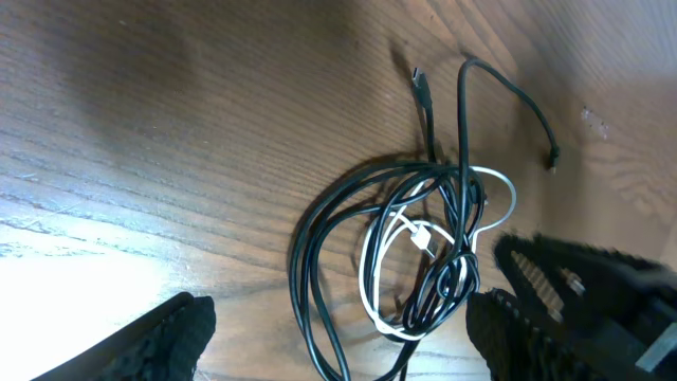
How far away does point column 593, row 38 sit from the point where this was shot? A rough figure will do.
Answer: About 35 cm from the camera.
How far away does point column 516, row 278 sit from the point where this was shot? A rough figure will do.
Answer: About 22 cm from the camera.
How far away does point column 344, row 261 sit from the point where this was shot? A rough figure will do.
Answer: About 23 cm from the camera.
